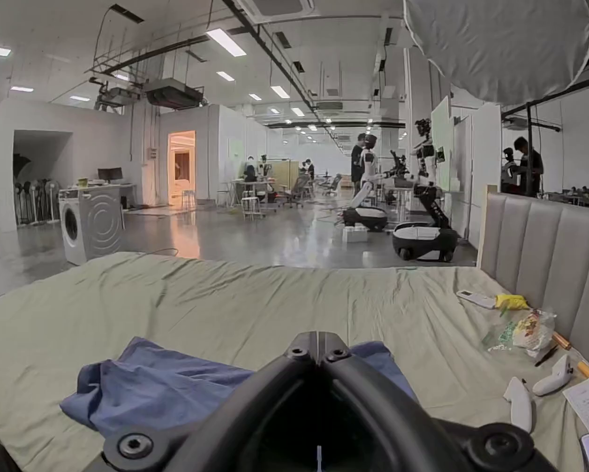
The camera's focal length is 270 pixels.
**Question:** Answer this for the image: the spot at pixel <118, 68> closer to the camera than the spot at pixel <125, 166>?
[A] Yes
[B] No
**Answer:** A

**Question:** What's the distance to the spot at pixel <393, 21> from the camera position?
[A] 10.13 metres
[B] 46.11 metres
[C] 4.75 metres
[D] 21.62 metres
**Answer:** C

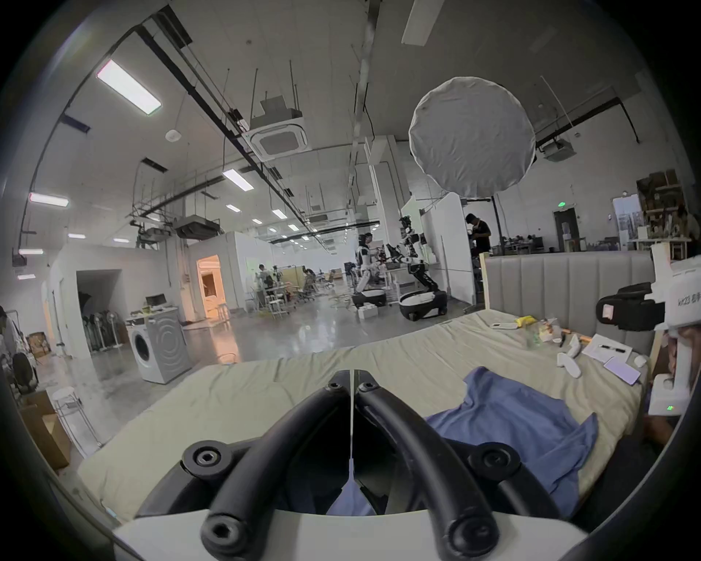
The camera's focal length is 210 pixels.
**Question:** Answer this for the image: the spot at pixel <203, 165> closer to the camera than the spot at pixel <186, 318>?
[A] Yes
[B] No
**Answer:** A

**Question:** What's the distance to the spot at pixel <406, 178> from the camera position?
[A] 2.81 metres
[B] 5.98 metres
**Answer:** B

